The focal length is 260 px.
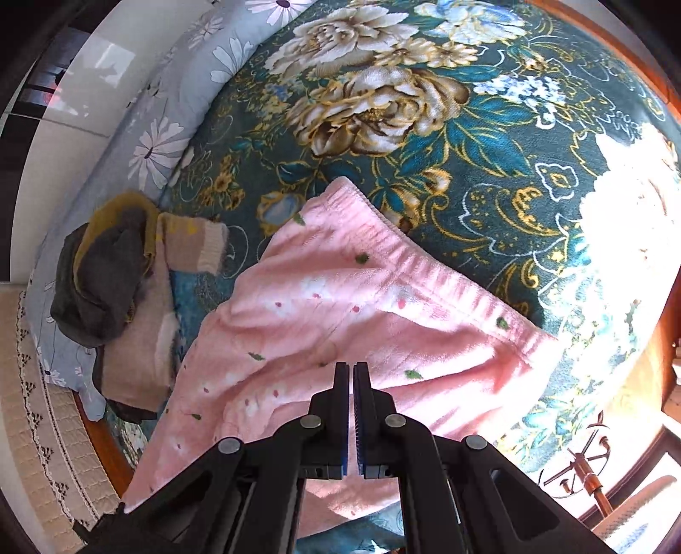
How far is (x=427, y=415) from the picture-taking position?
0.24m

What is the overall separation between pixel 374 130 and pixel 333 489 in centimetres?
49.2

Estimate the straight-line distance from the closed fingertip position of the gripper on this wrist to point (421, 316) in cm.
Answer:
12.9

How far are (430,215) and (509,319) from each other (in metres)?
0.14

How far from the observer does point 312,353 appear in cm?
30.1

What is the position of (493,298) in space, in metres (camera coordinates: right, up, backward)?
(0.139, 0.002, -0.218)

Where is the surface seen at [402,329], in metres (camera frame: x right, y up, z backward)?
(0.055, -0.028, -0.247)

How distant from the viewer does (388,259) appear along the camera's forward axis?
9.84 inches

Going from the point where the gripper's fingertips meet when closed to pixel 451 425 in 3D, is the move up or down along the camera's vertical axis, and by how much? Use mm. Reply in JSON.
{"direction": "down", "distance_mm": 97}

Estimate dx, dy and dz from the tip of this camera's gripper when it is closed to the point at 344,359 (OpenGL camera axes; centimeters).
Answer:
(-0.2, -2.8, -14.9)

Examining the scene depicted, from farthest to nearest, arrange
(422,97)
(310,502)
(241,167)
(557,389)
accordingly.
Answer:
(241,167), (310,502), (422,97), (557,389)

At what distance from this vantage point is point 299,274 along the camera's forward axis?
267 millimetres

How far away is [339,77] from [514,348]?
445 millimetres

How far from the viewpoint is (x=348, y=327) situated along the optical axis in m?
0.28

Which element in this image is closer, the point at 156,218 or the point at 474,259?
the point at 474,259

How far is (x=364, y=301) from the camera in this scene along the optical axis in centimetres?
24.6

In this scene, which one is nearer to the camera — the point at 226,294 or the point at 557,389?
the point at 557,389

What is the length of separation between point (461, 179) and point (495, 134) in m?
0.08

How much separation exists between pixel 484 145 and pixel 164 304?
57.4 cm

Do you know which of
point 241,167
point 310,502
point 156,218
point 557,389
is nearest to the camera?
point 557,389

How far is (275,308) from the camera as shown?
29.7cm

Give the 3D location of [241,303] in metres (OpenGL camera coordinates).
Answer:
(-0.129, -0.004, -0.308)

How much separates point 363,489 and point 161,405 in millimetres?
496

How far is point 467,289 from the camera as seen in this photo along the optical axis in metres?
0.23

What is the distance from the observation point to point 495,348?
0.22 meters

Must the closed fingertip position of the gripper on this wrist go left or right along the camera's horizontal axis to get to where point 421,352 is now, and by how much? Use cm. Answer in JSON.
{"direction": "right", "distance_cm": 7.0}
